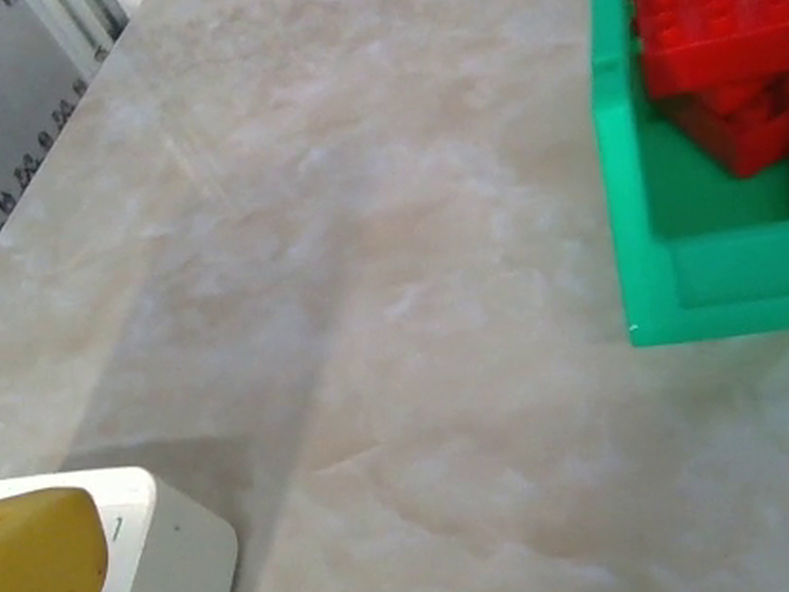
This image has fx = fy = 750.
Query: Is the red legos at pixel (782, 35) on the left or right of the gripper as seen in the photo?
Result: right
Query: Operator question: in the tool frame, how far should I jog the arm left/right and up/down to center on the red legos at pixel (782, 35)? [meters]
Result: right by 0.092 m / up by 0.035 m
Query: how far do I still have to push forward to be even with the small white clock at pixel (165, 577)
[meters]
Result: approx. 0.068 m
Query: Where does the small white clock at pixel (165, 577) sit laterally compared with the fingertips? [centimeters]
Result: left by 8.0 cm
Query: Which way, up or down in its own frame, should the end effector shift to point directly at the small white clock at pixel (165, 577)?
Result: down
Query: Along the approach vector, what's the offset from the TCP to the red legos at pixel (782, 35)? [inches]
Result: approx. 6.3 in
